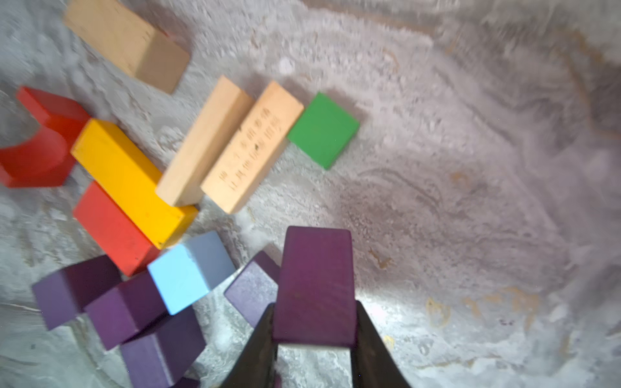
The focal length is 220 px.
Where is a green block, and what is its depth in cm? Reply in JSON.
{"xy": [322, 132], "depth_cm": 12.1}
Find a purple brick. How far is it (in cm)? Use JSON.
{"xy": [315, 302], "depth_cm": 8.0}
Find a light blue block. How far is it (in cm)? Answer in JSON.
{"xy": [188, 271], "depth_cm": 12.0}
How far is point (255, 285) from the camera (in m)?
0.13
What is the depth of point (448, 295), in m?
0.13
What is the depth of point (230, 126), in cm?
12.7
